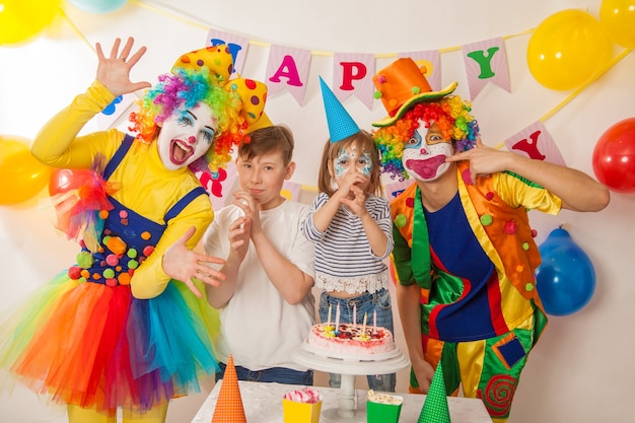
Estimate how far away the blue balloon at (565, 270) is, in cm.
286.9
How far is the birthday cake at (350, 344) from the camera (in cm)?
185.5
